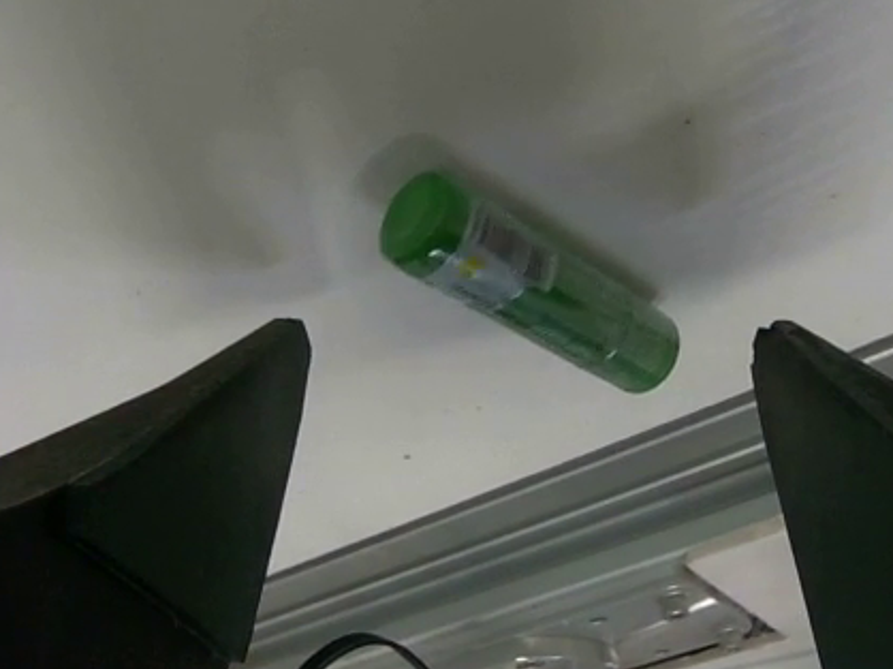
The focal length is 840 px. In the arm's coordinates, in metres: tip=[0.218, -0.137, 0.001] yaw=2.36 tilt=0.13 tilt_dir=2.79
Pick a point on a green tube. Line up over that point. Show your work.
Green tube: pixel (445, 234)
Going straight down, the gripper lands at: (524, 313)
Gap right in the image ≈ -0.013 m
Gap up in the image ≈ 0.021 m
Image right, in the arm's axes = (cos(yaw), sin(yaw)) = (cos(2.36), sin(2.36)) = (-0.710, 0.704)
Image up, in the arm's axes = (-sin(yaw), cos(yaw)) = (-0.704, -0.710)
Move = gap right · image right + gap up · image up = -0.013 · (-0.710, 0.704) + 0.021 · (-0.704, -0.710) = (-0.006, -0.024) m
New position = tip + move = (0.218, -0.137) + (-0.006, -0.024) = (0.212, -0.161) m
Length of the move = √((-0.006)² + (-0.024)²) = 0.025 m
Lined up already (within 0.02 m)? 0.025 ≥ 0.02, so no
